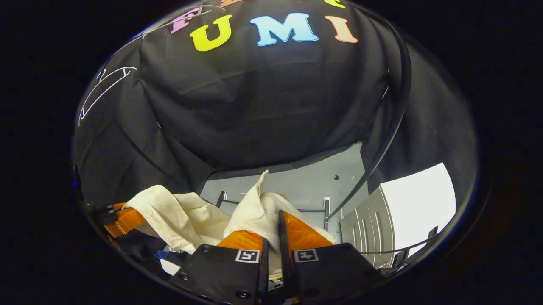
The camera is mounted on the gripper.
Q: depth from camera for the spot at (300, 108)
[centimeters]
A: I'd say 78.0 cm.
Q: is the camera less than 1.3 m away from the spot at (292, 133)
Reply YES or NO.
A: YES
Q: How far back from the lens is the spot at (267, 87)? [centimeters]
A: About 66.0 cm.
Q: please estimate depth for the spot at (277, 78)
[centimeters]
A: Its depth is about 61.8 cm.
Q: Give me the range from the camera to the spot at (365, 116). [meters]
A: Somewhere near 0.850 m.
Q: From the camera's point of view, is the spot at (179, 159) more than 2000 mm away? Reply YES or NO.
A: NO
